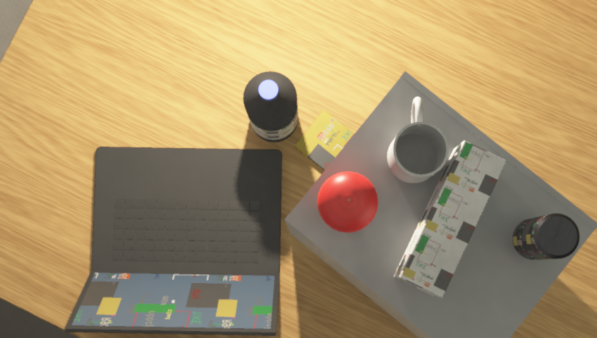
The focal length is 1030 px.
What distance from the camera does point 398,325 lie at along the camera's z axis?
1858 millimetres

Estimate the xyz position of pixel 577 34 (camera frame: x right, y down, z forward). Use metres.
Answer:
(0.519, -0.249, 1.908)

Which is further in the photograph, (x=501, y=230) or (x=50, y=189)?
(x=50, y=189)

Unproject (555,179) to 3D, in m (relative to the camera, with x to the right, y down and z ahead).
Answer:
(0.472, 0.019, 1.882)

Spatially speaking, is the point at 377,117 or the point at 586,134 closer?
the point at 377,117

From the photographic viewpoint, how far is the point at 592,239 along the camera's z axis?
187.1 centimetres

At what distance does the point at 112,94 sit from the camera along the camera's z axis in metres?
1.903

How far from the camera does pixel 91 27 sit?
1.915 meters

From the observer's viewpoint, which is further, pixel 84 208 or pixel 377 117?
pixel 84 208

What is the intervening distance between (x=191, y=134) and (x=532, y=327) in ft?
2.341

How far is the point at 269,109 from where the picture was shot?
5.336ft

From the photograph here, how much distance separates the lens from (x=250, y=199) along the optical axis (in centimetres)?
187.0

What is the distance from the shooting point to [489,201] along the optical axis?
1.328 m

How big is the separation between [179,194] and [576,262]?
0.733 metres

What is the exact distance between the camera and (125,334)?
186.0 cm

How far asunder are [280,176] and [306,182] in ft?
0.165

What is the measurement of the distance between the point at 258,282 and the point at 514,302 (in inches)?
24.23

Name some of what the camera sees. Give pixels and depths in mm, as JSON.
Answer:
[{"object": "can", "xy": [546, 237], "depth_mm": 1189}, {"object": "mug", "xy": [417, 148], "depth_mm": 1331}]
